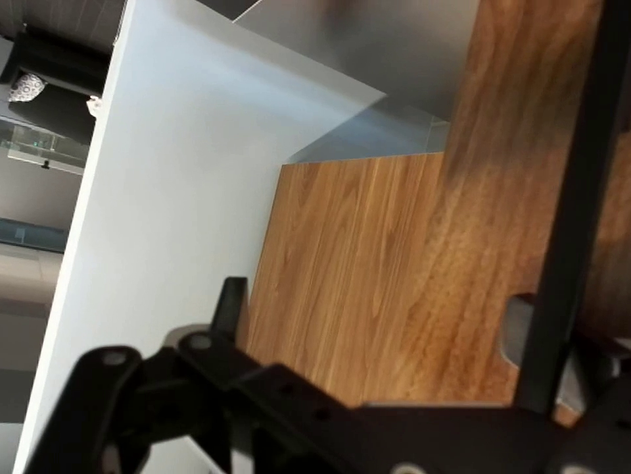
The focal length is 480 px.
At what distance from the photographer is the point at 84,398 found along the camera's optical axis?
91 mm

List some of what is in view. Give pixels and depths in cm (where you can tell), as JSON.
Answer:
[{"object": "pale side wall", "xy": [176, 165], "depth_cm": 80.9}, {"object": "handle", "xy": [577, 184]}]

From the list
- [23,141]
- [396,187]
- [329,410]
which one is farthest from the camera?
[23,141]

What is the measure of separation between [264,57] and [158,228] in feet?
1.18

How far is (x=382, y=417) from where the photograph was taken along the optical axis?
93 millimetres

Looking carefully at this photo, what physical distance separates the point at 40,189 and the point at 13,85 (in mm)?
1295

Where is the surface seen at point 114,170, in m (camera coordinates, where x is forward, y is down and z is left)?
(0.766, -0.108, 0.327)

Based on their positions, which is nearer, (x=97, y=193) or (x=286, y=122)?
(x=97, y=193)

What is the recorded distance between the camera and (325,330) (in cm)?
66.1

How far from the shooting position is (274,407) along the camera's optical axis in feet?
0.28

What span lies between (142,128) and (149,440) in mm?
744

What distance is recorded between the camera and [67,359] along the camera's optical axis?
0.76 m

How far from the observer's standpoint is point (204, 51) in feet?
2.67

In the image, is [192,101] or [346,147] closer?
[192,101]

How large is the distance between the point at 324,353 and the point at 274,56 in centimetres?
53.7

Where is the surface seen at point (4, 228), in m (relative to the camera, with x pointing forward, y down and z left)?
(5.722, -0.110, 3.839)

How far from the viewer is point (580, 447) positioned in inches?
3.00

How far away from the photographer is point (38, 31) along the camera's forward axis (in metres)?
5.01
